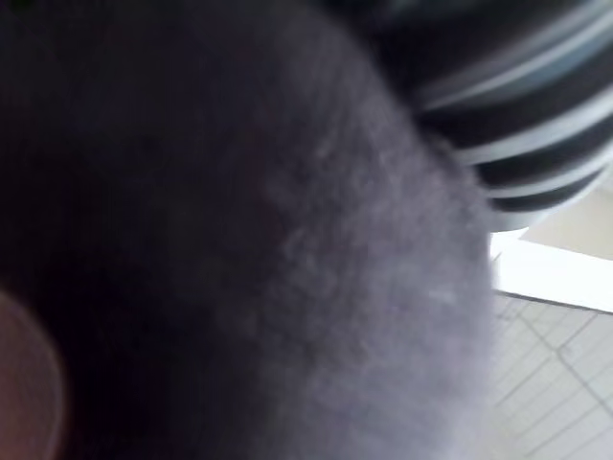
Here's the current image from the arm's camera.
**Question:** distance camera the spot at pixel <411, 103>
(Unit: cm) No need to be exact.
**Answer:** About 6 cm.

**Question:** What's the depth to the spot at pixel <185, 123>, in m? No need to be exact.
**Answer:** Roughly 0.05 m.

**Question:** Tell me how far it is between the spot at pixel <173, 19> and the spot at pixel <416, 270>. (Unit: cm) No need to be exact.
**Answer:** Approximately 7 cm.

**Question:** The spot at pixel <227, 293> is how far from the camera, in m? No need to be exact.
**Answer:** Maybe 0.05 m.

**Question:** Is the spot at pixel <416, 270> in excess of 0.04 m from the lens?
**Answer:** Yes

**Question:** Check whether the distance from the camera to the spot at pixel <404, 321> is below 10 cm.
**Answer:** Yes

